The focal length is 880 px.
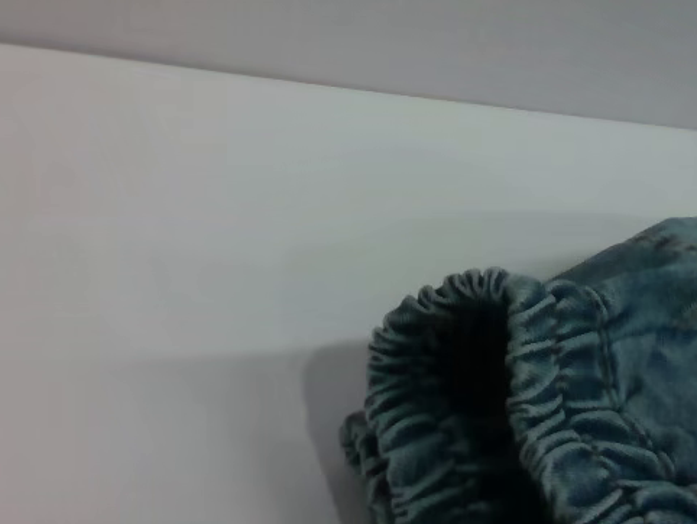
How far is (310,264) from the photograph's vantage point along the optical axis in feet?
0.99

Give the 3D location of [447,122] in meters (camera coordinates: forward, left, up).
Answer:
(0.389, -0.044, 0.062)

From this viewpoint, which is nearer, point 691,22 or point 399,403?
point 399,403

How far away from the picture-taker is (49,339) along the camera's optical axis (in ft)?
0.81

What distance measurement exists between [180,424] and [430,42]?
202mm

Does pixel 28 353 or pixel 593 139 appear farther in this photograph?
pixel 593 139

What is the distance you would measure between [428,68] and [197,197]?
12.9 centimetres

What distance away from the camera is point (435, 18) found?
14.16 inches

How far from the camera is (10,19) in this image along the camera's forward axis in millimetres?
319

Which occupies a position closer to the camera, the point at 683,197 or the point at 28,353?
the point at 28,353

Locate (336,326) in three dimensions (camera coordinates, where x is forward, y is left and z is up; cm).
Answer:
(28.7, 0.4, -2.1)

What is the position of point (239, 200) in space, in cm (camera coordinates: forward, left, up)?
(31.2, 3.9, 2.2)

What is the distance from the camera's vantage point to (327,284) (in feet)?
0.98

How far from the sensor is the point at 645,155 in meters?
0.43

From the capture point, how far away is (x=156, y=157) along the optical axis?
31.3 centimetres

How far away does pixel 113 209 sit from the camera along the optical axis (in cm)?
29.0

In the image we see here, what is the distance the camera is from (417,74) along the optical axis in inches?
15.03

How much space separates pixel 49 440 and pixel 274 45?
188 mm

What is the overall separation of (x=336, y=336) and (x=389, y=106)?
0.450 ft

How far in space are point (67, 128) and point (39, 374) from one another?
103mm

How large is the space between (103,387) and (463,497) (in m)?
0.10
